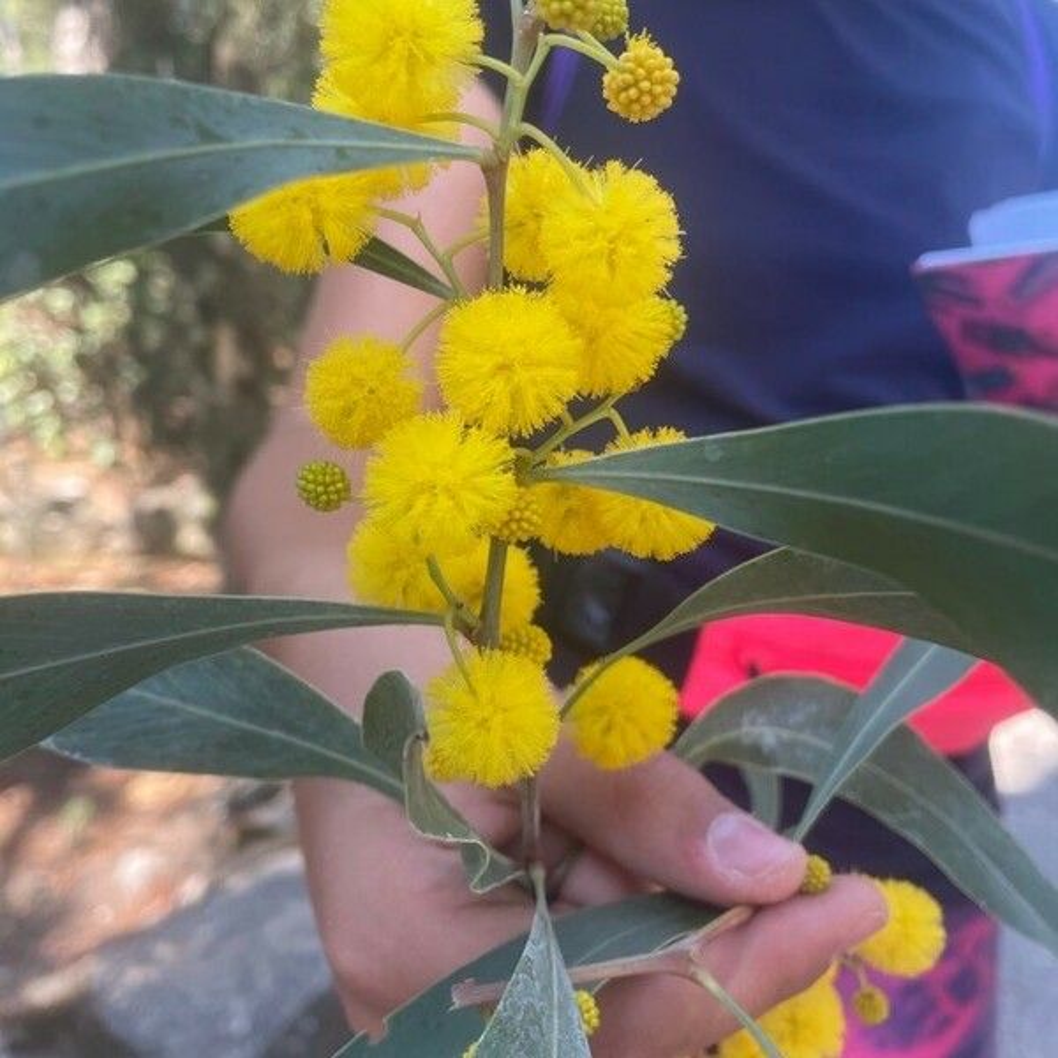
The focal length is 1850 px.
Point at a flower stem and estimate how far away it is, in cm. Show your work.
Position in the image: (427, 245)
Endpoints: (387, 208), (466, 295)
Span in pixels = √((466 - 387)² + (295 - 208)²) = 118 px
Actual span ≈ 1.7 cm
Depth = focal length · actual span / span in pixels = 1850 · 1.7 / 118 = 26.7 cm
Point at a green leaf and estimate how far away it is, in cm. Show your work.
Position in the image: (801, 595)
Endpoints: (618, 651), (963, 637)
Span in pixels = √((963 - 618)² + (651 - 637)²) = 345 px
Actual span ≈ 5.3 cm
Depth = focal length · actual span / span in pixels = 1850 · 5.3 / 345 = 28.4 cm
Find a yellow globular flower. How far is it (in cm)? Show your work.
Position in the image: (439, 478)
Endpoints: (365, 469), (517, 487)
Span in pixels = √((517 - 365)² + (487 - 469)²) = 153 px
Actual span ≈ 2.1 cm
Depth = focal length · actual span / span in pixels = 1850 · 2.1 / 153 = 25.4 cm
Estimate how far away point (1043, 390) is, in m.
0.424
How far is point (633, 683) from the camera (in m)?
0.324
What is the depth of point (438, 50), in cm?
25.6
